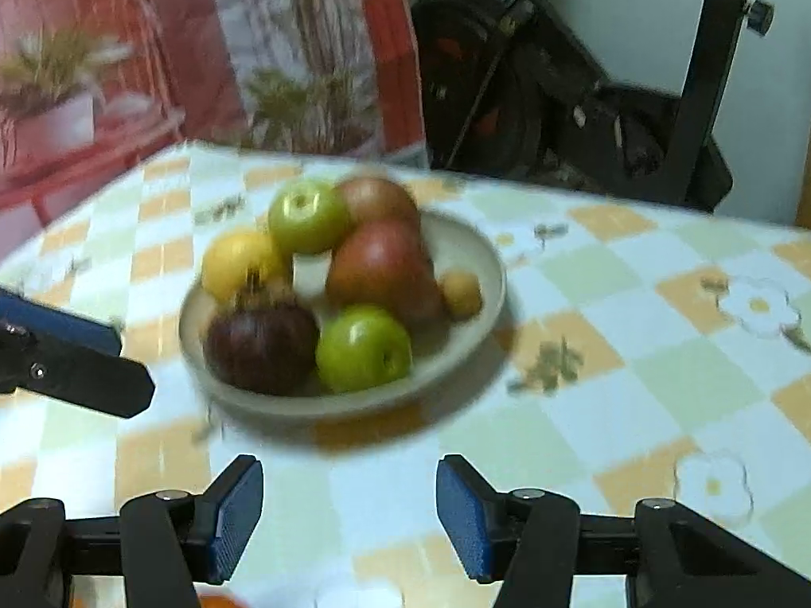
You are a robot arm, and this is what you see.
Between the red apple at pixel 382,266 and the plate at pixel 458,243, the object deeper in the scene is the plate.
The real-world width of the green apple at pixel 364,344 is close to 4.5 centimeters.
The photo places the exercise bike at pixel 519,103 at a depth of 109.4 centimeters.
